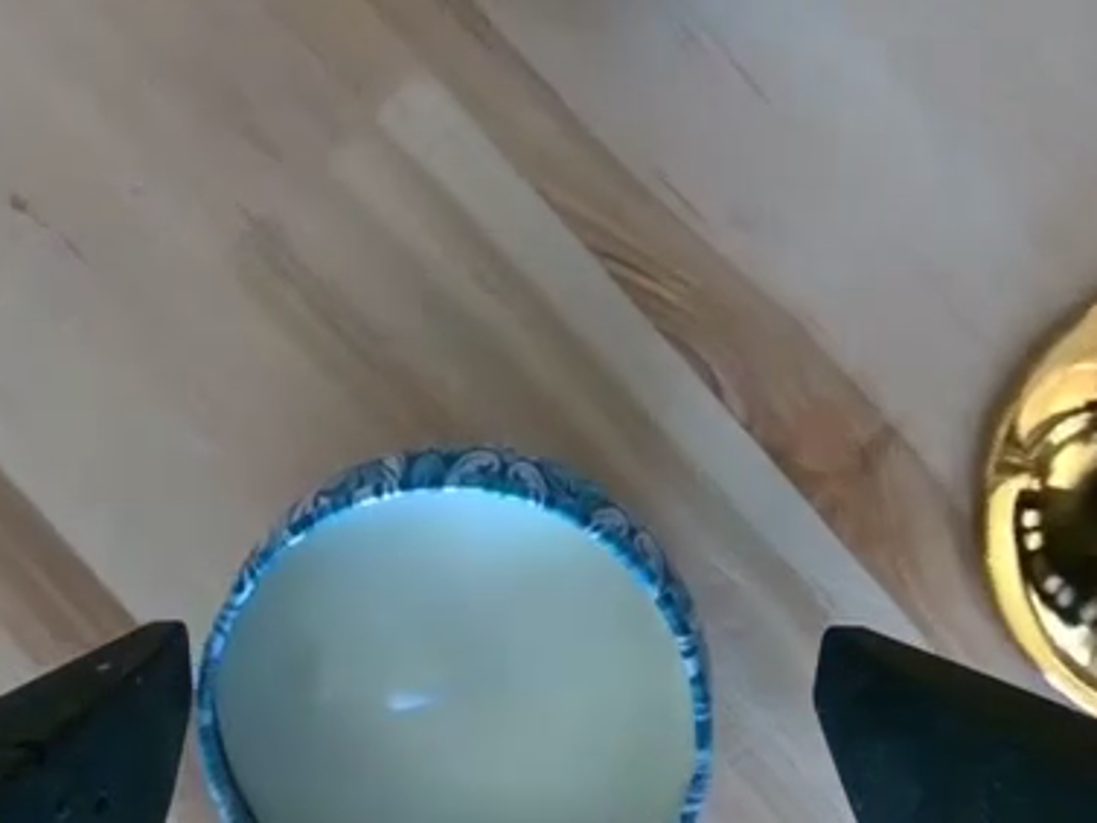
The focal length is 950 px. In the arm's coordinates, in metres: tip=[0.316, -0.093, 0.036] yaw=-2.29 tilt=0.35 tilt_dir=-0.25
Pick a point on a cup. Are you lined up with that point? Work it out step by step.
Cup: at (458, 708)
Spot straight below the gripper: (515, 687)
Gap right in the image ≈ -0.007 m
Gap up in the image ≈ -0.003 m
Image right, in the arm's axes = (cos(yaw), sin(yaw)) = (cos(-2.29), sin(-2.29)) = (-0.659, -0.752)
Image up, in the arm's axes = (-sin(yaw), cos(yaw)) = (0.752, -0.659)
Move = gap right × image right + gap up × image up = -0.007 × (-0.659, -0.752) + (-0.003) × (0.752, -0.659) = (0.002, 0.007) m
Target = tip + move = (0.316, -0.093) + (0.002, 0.007) = (0.318, -0.086) m
Length of the move = √(0.002² + 0.007²) = 0.007 m
Lined up (within 0.02 m)? 0.007 < 0.02, so yes
